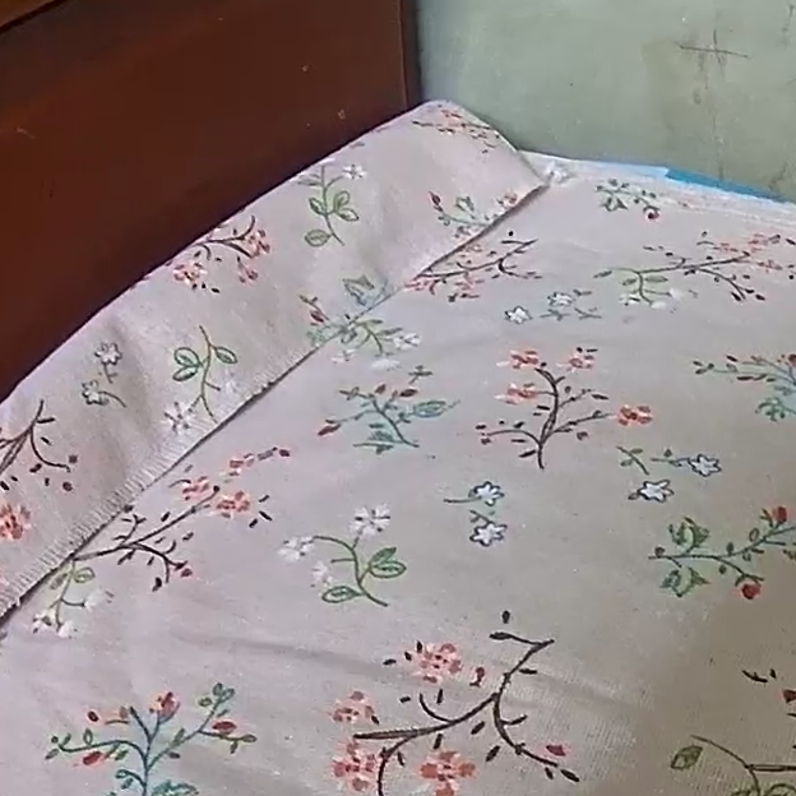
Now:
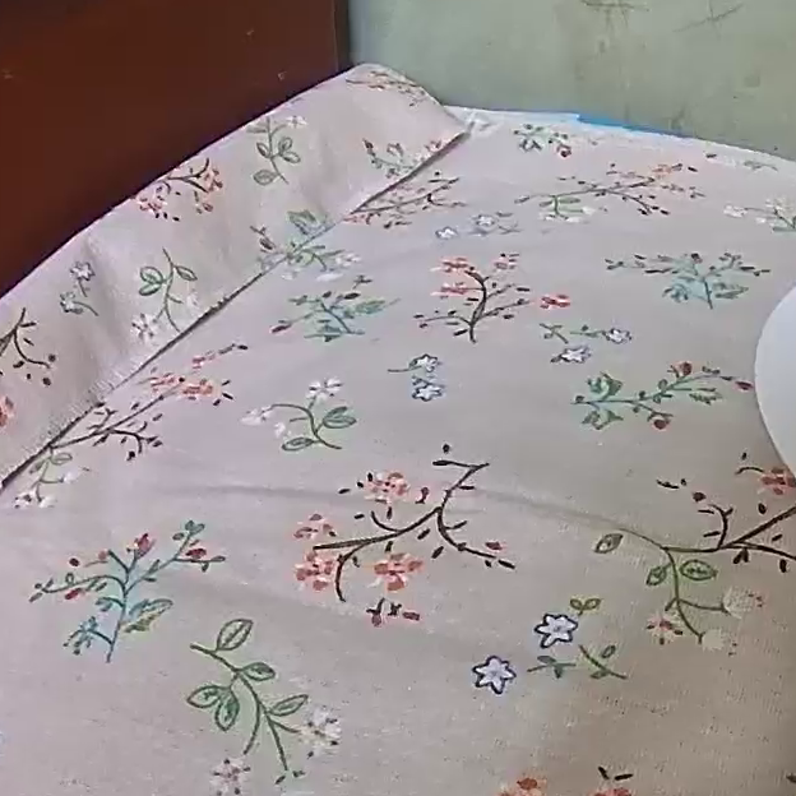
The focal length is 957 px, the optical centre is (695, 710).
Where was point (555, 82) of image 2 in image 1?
[643, 130]
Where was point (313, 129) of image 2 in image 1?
[373, 181]
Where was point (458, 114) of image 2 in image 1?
[536, 162]
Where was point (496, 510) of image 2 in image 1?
[560, 704]
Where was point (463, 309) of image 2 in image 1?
[532, 421]
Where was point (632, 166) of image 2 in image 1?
[725, 236]
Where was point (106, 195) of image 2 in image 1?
[139, 256]
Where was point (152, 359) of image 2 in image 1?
[186, 455]
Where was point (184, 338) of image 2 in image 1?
[222, 431]
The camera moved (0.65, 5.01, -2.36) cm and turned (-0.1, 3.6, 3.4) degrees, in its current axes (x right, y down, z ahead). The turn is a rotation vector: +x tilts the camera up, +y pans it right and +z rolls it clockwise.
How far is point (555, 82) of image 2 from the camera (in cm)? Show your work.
Same point in image 1: (643, 130)
Lens distortion: too large to triangulate
Estimated depth ~ 39.8 cm
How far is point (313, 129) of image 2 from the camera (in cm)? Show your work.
Same point in image 1: (373, 181)
Lens distortion: too large to triangulate
Estimated depth ~ 32.7 cm
